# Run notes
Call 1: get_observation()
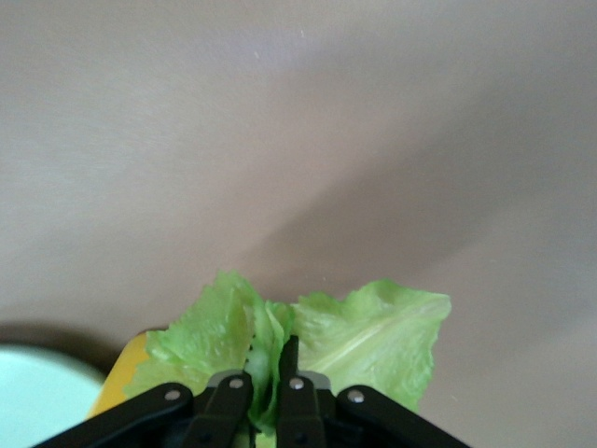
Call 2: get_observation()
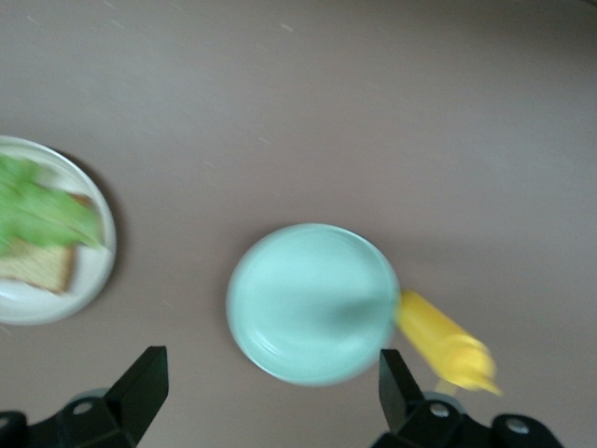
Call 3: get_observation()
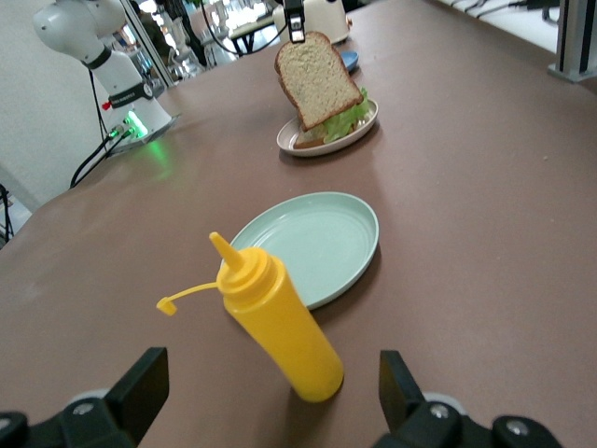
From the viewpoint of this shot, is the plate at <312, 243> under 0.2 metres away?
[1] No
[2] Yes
1
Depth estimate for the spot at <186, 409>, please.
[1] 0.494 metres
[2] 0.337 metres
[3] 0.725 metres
2
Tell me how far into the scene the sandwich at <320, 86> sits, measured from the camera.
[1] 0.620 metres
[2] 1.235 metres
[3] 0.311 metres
1
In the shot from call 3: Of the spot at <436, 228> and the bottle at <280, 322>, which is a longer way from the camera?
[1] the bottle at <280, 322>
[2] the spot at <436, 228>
2
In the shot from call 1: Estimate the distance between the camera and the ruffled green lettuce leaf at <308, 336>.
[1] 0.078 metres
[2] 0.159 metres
2
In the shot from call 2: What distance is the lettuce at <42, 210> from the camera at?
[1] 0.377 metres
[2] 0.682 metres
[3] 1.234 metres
1
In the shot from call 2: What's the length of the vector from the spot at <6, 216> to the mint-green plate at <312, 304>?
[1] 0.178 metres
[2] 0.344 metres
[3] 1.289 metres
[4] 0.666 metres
2
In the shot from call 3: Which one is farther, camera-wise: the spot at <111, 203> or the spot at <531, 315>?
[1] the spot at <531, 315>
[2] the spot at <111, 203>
2
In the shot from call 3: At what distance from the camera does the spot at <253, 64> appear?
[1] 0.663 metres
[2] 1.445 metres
2
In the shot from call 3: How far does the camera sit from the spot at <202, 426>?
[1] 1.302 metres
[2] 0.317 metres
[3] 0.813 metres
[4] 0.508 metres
2
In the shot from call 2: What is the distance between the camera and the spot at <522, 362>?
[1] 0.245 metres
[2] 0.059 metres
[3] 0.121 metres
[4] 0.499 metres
4
